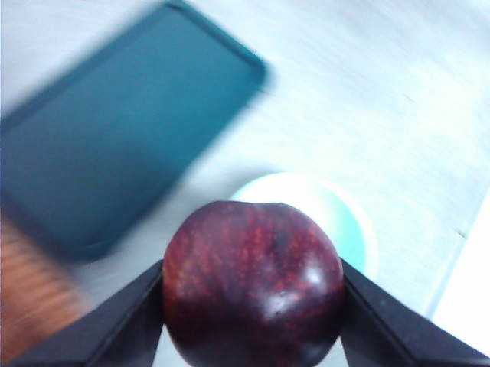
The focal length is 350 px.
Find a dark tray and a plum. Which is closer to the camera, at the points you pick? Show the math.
Dark tray: at (115, 146), depth ≈ 32.8 cm
Plum: at (253, 285), depth ≈ 9.1 cm
Comparison: 9.1 < 32.8
Answer: plum
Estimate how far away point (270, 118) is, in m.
0.367
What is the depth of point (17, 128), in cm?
32.1
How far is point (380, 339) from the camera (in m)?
0.079
